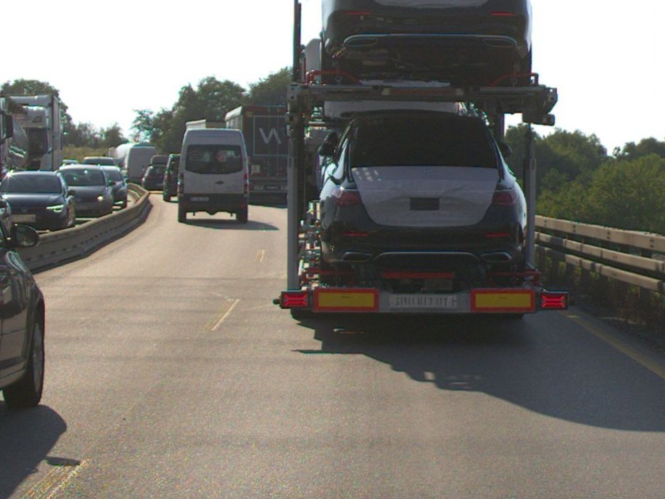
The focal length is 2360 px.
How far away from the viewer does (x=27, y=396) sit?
14.1m

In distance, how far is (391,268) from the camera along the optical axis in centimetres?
2224

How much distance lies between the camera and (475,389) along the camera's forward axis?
16478 mm

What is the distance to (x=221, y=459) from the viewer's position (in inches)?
480

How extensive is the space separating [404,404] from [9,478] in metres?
4.49

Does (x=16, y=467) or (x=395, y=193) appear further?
(x=395, y=193)

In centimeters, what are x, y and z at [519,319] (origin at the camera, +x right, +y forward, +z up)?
(161, 2032, -60)

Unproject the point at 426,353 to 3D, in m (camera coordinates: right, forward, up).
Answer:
(0.78, 19.71, -0.86)

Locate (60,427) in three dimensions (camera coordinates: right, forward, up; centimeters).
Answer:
(-157, 1381, -102)

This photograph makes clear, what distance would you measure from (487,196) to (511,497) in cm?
914

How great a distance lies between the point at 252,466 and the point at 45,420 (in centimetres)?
227

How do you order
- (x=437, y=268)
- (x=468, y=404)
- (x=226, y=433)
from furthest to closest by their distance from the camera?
(x=437, y=268)
(x=468, y=404)
(x=226, y=433)

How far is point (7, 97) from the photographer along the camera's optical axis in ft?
216

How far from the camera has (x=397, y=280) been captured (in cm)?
2177

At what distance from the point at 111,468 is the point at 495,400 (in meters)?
4.42

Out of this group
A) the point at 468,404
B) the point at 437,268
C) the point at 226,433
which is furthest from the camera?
the point at 437,268

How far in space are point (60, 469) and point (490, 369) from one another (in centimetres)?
684

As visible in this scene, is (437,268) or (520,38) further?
(437,268)

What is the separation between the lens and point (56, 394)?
15732 millimetres

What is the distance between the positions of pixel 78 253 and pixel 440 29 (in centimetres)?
2029

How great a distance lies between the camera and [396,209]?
20129mm

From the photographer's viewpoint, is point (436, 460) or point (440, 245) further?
point (440, 245)

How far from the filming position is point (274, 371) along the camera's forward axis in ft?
59.3
